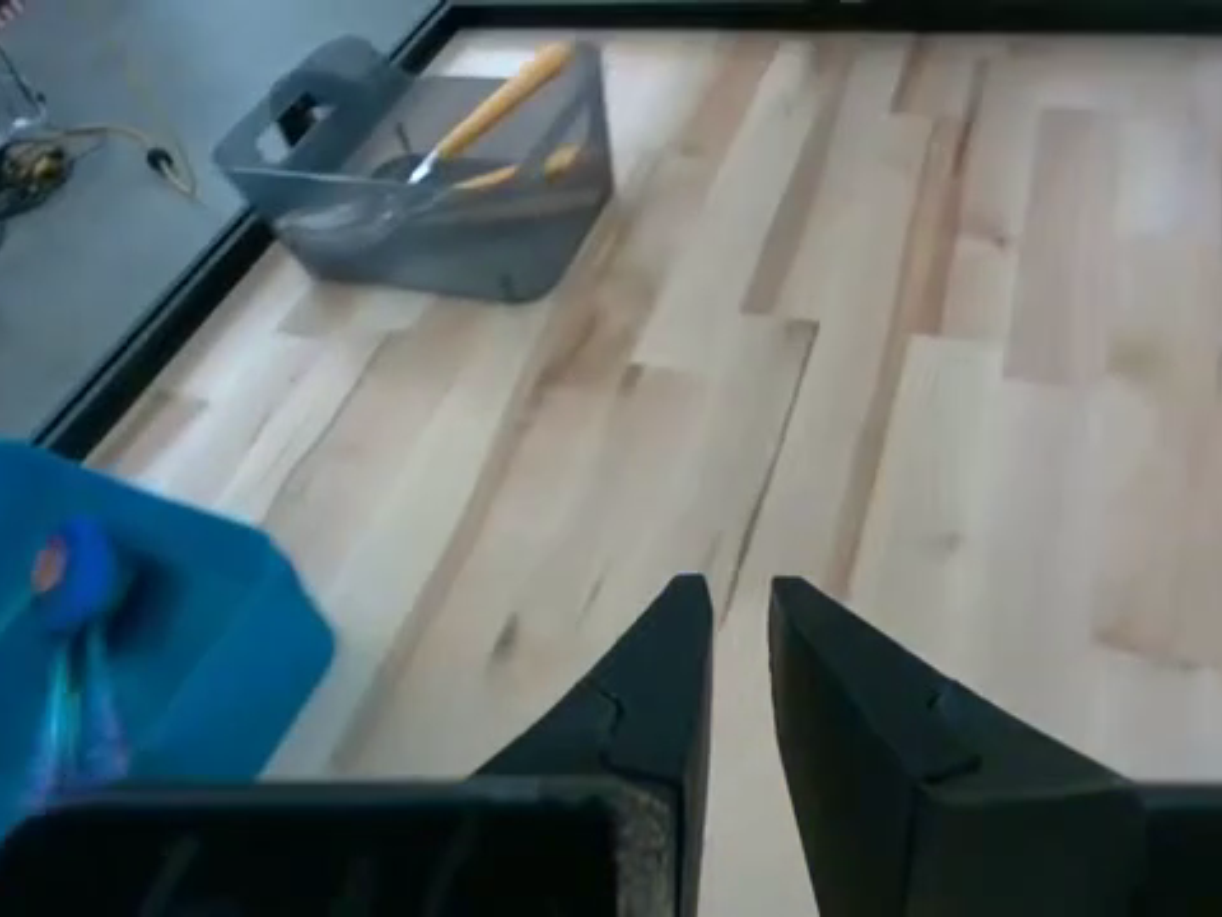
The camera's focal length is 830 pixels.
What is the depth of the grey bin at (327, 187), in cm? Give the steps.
True size: about 21.9 cm
Opposite edges: (217, 161), (611, 174)
Size in the image = sqrt((611 - 217)^2 + (174 - 161)^2) = 394 px
Depth = focal length * true size / size in the image = 830 * 21.9 / 394 = 46.1 cm
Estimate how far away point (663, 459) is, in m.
0.379
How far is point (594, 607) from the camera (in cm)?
34.0
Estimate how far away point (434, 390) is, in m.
0.429
